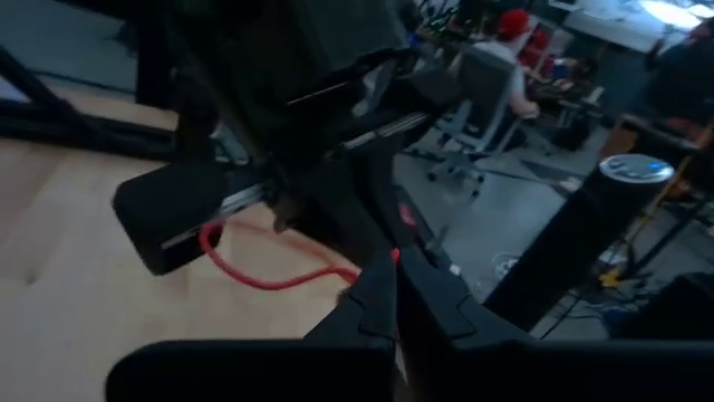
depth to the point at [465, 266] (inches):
82.3
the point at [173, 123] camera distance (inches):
24.9
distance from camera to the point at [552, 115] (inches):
180.1
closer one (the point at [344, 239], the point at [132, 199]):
point at [132, 199]
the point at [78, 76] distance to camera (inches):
85.3
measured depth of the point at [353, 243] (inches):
7.2
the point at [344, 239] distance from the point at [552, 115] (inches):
203.0
